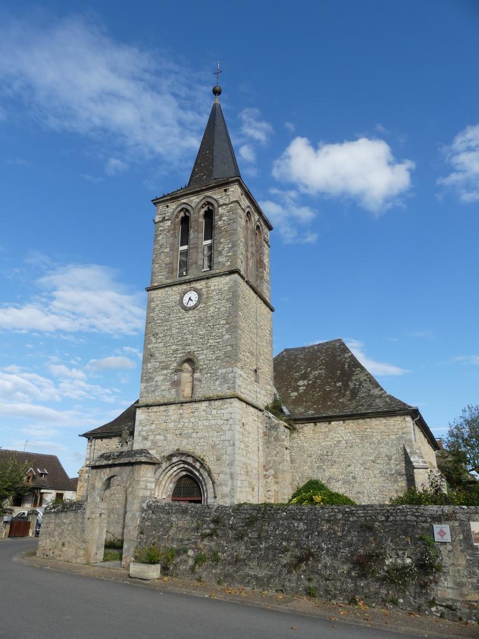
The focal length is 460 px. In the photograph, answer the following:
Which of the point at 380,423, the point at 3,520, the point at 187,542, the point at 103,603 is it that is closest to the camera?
the point at 103,603

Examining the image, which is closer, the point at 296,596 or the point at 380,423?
the point at 296,596

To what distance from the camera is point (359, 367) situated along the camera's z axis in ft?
60.1

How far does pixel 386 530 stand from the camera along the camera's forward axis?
330 inches

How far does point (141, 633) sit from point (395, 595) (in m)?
4.36

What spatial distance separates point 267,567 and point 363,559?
6.66ft

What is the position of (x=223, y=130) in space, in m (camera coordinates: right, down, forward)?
(-0.76, -8.98, 21.92)

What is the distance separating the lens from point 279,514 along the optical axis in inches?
377

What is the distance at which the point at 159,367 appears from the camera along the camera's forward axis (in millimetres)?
16406

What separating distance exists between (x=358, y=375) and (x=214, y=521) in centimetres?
954

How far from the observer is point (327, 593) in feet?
27.9

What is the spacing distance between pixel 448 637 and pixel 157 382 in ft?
37.5

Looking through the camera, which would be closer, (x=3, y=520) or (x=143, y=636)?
(x=143, y=636)

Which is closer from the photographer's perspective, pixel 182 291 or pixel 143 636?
pixel 143 636

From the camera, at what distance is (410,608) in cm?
773

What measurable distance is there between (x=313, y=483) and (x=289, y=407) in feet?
10.9

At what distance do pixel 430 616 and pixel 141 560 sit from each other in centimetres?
647

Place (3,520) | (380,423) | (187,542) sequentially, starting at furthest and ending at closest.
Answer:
1. (3,520)
2. (380,423)
3. (187,542)

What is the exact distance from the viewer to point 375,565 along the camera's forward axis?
822 cm

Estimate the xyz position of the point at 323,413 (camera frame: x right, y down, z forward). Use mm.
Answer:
(3046, 3408, 16719)

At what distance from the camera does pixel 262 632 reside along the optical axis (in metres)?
6.63

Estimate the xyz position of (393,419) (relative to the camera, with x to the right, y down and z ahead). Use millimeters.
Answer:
(5209, 3371, 15602)

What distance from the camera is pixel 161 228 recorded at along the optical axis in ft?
62.0
